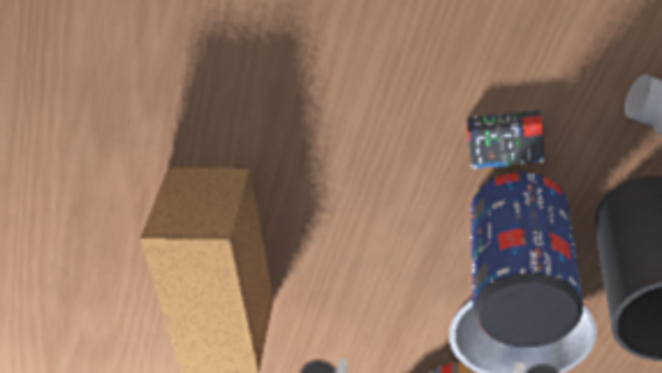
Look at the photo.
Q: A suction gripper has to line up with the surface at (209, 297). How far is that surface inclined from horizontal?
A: ~0 degrees
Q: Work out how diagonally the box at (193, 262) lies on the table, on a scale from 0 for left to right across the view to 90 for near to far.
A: ~85 degrees
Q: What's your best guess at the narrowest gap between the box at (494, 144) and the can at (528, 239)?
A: ~1.7 centimeters
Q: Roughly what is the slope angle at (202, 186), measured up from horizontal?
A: ~90 degrees
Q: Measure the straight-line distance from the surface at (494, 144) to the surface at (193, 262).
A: ~22.7 centimeters
